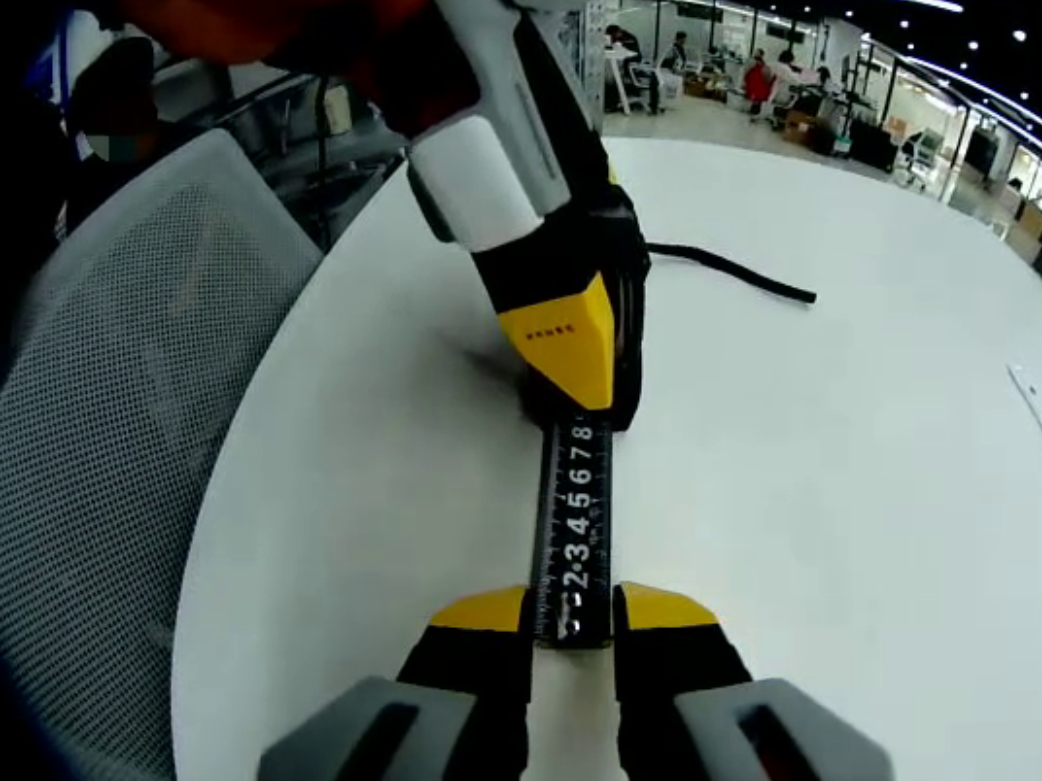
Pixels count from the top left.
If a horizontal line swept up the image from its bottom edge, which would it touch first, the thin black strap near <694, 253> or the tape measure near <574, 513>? the tape measure
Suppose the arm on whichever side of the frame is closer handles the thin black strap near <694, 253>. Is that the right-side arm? yes
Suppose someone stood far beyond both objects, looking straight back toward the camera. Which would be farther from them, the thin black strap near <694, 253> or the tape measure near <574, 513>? the tape measure
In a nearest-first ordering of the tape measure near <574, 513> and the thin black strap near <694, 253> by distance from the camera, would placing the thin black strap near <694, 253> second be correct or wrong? correct
